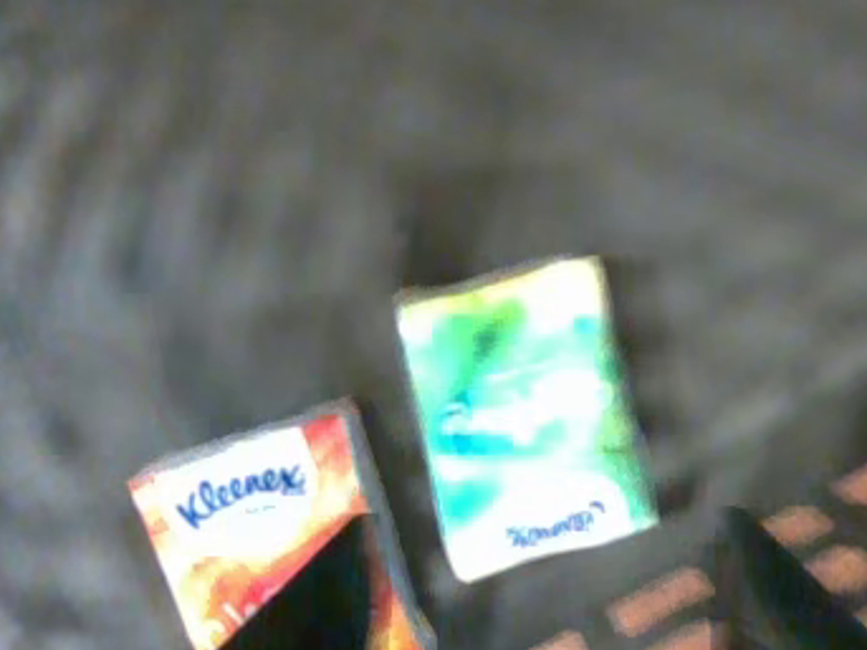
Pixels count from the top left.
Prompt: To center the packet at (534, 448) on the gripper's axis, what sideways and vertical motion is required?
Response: left: 0.005 m, down: 0.069 m

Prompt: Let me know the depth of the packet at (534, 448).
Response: 0.220 m

